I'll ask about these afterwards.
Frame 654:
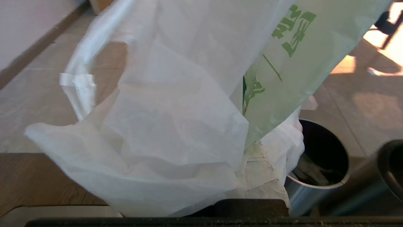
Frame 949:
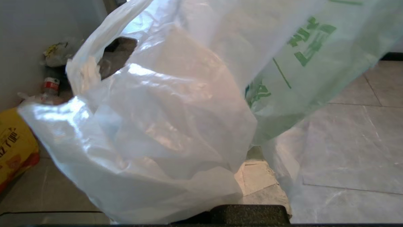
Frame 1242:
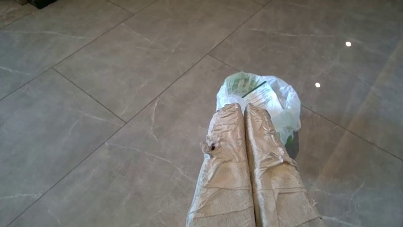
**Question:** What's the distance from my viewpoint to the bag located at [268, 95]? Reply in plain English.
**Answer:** In this image, the depth of the bag located at [268, 95] is roughly 74.4 cm.

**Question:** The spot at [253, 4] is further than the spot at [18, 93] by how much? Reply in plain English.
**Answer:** Along the depth axis, the spot at [253, 4] lies beyond the spot at [18, 93] by 28.3 cm.

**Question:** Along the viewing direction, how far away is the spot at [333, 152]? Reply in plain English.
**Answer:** Seen from the camera, the spot at [333, 152] lies at a depth of 80.9 cm.

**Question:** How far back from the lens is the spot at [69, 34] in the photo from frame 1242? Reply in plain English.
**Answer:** From where the picture was taken, the spot at [69, 34] in the photo from frame 1242 is about 119.0 cm away.

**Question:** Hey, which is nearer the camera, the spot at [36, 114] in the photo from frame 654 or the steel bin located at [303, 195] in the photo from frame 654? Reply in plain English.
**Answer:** Between the spot at [36, 114] in the photo from frame 654 and the steel bin located at [303, 195] in the photo from frame 654, the one closer to the camera is the steel bin located at [303, 195] in the photo from frame 654.

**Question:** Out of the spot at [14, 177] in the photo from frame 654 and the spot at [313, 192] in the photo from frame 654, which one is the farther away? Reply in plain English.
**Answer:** Checking the spot at [14, 177] in the photo from frame 654 against the spot at [313, 192] in the photo from frame 654, the farther from the camera turns out to be the spot at [14, 177] in the photo from frame 654.

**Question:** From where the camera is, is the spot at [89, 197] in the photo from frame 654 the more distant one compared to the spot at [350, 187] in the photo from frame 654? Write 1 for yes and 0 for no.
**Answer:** 1

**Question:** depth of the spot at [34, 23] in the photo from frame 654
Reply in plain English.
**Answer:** The spot at [34, 23] in the photo from frame 654 has a depth from the camera of 138.6 cm.

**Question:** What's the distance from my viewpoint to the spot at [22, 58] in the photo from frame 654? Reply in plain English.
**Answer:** The range from the camera to the spot at [22, 58] in the photo from frame 654 is 128.5 cm.

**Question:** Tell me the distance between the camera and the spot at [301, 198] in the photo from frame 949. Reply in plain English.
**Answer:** The spot at [301, 198] in the photo from frame 949 sits 72.8 cm from the camera.

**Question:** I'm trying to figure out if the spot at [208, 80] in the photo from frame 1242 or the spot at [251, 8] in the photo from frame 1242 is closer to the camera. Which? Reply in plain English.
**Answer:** In the depth comparison of the spot at [208, 80] in the photo from frame 1242 and the spot at [251, 8] in the photo from frame 1242, the closer one is the spot at [208, 80] in the photo from frame 1242.

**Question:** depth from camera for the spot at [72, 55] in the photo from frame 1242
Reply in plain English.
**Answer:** The scene depth at the spot at [72, 55] in the photo from frame 1242 is 111.0 cm.

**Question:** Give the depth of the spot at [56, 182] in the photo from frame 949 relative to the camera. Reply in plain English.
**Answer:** The estimated depth of the spot at [56, 182] in the photo from frame 949 from the camera is 79.2 cm.

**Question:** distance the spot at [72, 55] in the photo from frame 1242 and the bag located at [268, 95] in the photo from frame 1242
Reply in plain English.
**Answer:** The bag located at [268, 95] in the photo from frame 1242 lies at a distance from the spot at [72, 55] in the photo from frame 1242 of about 78.8 cm.

